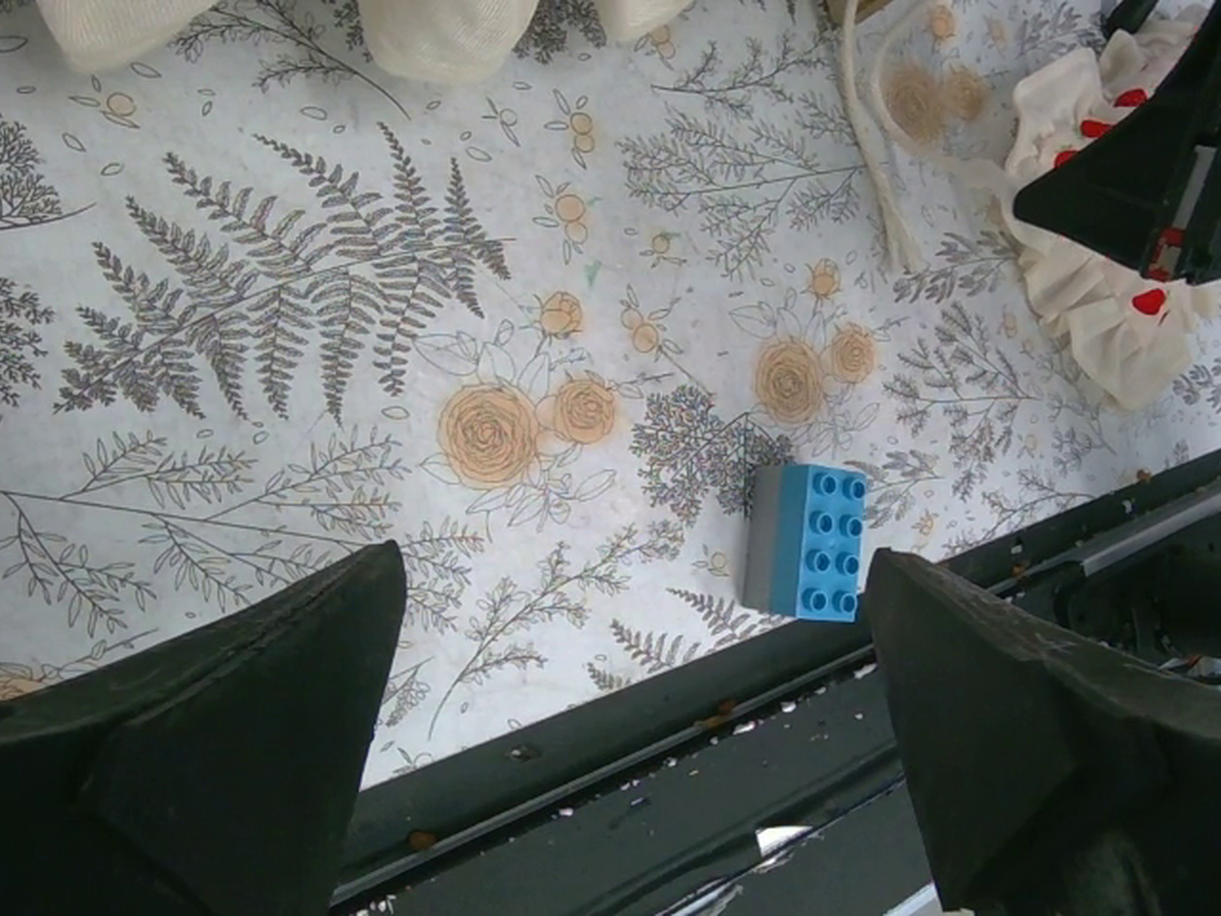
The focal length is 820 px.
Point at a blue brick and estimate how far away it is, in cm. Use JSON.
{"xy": [804, 544], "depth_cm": 33.8}
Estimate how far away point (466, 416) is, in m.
0.310
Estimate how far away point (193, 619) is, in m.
0.265
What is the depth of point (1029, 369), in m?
0.466
